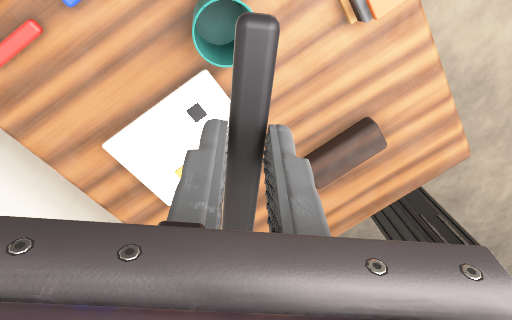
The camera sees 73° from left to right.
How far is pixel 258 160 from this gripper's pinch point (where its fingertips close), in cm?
1.2

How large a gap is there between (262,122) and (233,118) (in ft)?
0.043

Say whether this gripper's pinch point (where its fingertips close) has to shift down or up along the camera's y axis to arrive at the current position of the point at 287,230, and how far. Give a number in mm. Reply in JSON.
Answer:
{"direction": "down", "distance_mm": 29}

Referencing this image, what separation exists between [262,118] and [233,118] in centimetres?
1.3

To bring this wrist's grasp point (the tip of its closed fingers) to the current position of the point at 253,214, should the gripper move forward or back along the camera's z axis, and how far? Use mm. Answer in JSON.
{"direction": "forward", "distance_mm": 23}

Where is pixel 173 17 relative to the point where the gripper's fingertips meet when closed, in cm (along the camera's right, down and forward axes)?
(-9.4, -16.2, 25.5)

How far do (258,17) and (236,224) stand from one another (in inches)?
4.13

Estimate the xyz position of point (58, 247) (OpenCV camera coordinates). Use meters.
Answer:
(-0.039, 0.017, 0.068)

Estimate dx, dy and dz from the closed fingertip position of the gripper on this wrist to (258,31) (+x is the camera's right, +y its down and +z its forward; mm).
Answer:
(5, -41, -27)

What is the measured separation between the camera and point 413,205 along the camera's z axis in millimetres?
1006

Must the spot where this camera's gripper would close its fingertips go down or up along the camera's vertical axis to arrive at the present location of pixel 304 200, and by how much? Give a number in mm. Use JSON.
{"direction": "down", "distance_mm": 22}

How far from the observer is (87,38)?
414mm

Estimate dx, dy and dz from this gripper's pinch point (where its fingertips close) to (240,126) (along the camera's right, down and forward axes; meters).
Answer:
(-0.003, -0.006, -0.006)

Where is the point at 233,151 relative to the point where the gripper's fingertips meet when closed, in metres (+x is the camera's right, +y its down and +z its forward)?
(-0.006, 0.005, 0.001)

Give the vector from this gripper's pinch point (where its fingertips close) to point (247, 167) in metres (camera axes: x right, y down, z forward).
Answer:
(0.000, 0.013, 0.006)

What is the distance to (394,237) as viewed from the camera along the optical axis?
988 millimetres

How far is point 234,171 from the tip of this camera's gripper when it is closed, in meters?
0.017

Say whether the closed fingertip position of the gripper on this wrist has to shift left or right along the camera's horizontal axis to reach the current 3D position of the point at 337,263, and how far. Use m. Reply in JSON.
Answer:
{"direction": "right", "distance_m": 0.021}

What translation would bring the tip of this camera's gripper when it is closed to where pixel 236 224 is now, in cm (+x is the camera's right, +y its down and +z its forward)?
(-0.6, 4.4, 2.5)

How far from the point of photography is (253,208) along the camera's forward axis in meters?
0.184
